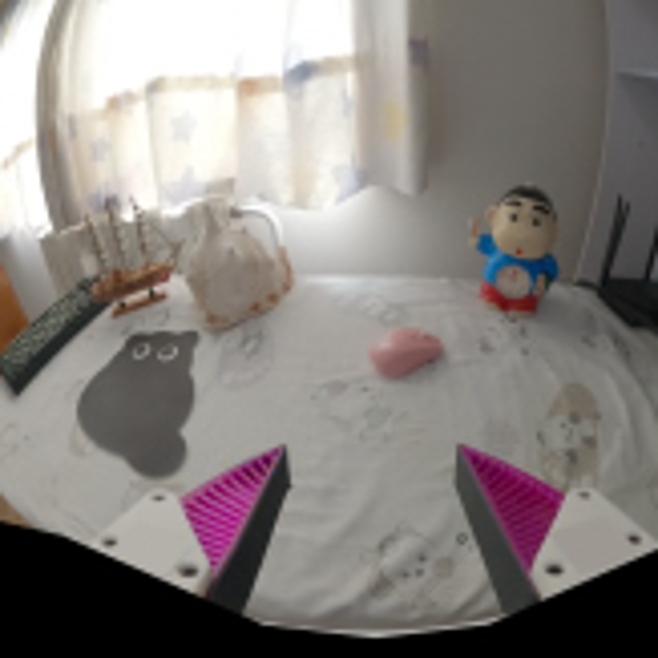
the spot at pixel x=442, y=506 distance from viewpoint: 323 millimeters
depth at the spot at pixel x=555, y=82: 554 millimeters
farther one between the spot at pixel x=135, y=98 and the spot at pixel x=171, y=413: The spot at pixel x=135, y=98
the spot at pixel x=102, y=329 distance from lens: 602 millimeters
